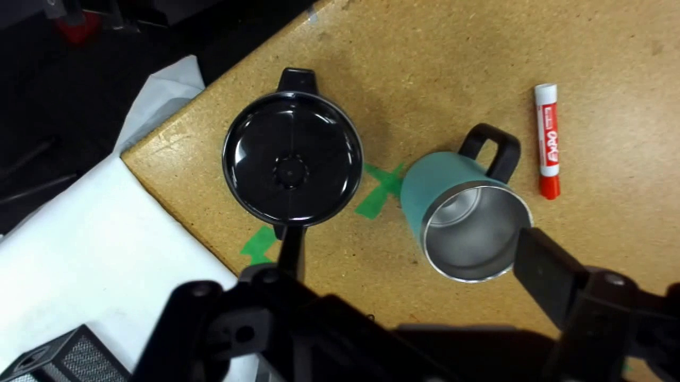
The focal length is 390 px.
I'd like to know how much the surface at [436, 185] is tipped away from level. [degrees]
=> 90
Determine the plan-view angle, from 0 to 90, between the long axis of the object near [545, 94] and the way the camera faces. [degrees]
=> 10
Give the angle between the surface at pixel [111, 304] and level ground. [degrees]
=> 1
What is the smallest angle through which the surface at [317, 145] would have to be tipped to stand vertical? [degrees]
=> 87
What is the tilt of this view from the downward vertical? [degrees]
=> 21
